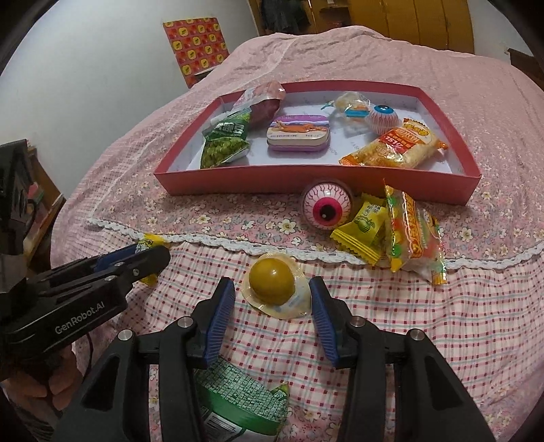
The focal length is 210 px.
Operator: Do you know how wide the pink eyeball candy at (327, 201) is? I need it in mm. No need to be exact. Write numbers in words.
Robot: thirty-one millimetres
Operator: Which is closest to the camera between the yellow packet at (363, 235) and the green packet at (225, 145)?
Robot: the yellow packet
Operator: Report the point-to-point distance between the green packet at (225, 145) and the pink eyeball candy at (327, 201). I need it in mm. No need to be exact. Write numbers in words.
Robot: one hundred twelve millimetres
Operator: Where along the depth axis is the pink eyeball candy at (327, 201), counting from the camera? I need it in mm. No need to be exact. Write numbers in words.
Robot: one hundred twenty millimetres
